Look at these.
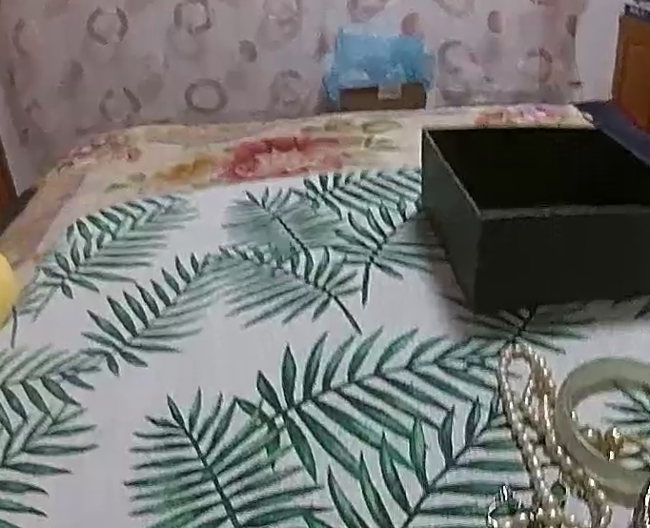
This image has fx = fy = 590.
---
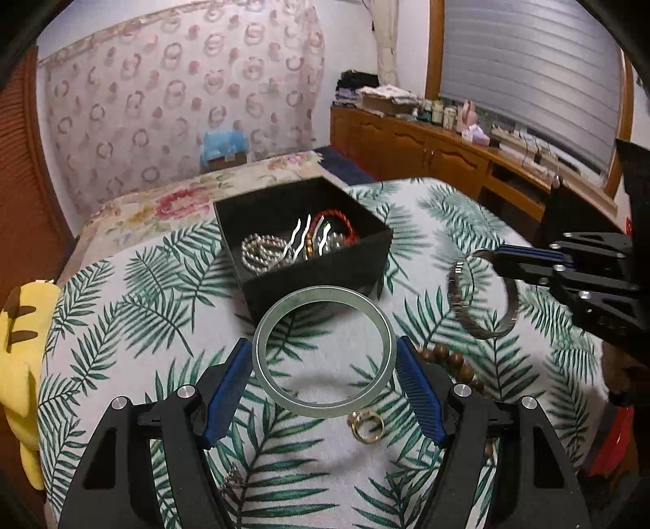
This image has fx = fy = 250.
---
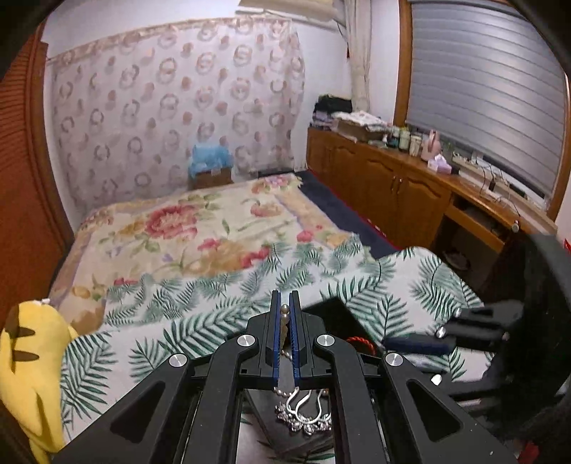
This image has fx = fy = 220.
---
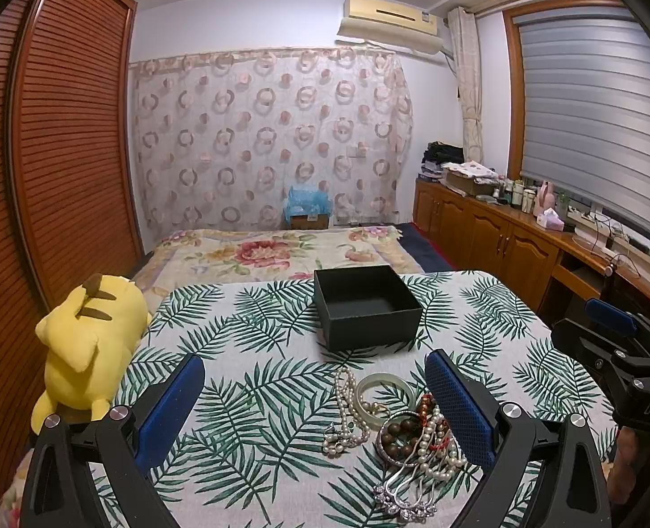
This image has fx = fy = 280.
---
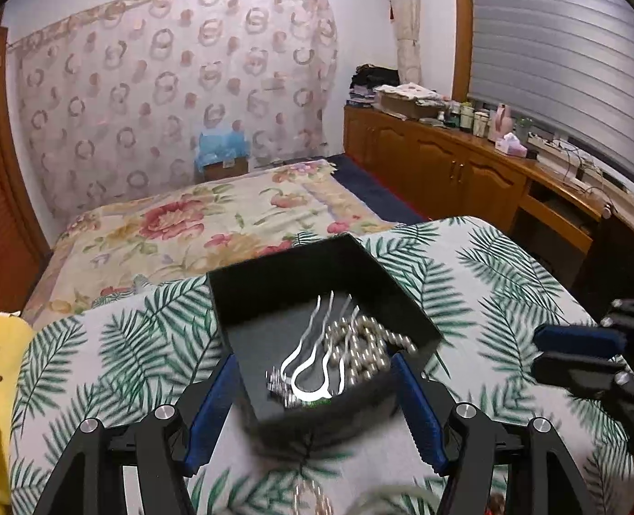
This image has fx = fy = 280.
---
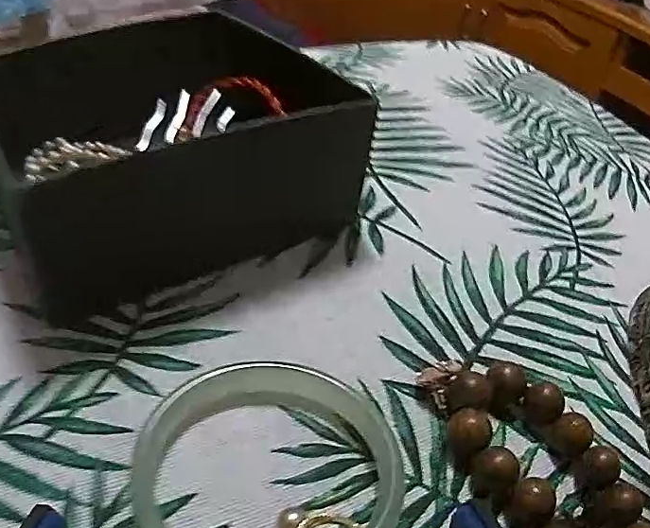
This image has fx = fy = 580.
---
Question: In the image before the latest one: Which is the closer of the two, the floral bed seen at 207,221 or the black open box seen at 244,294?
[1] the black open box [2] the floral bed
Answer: 1

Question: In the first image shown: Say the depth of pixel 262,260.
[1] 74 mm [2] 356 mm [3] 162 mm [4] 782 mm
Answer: 2

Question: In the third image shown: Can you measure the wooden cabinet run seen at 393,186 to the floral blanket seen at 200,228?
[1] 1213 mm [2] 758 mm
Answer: 1

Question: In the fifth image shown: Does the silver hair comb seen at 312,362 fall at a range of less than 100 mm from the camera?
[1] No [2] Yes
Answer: 1

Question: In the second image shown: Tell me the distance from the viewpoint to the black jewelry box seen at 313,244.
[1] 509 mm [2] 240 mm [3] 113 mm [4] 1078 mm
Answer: 2

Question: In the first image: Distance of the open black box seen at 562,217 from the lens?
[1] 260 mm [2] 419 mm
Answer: 1

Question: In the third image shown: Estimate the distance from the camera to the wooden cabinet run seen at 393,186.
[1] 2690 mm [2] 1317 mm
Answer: 2

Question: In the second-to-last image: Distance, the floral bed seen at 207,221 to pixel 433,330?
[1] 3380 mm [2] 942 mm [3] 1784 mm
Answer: 2

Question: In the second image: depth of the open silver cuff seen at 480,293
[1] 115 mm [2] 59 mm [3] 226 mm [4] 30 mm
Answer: 3

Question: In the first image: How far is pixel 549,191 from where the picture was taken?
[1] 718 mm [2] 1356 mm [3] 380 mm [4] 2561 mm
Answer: 3

